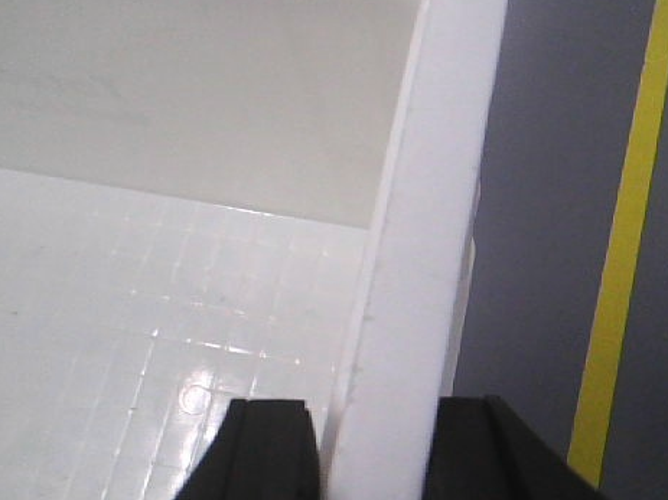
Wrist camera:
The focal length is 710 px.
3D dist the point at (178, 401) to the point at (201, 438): 21mm
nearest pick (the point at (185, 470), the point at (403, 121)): the point at (403, 121)
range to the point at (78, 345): 359mm
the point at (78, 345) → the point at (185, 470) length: 84mm
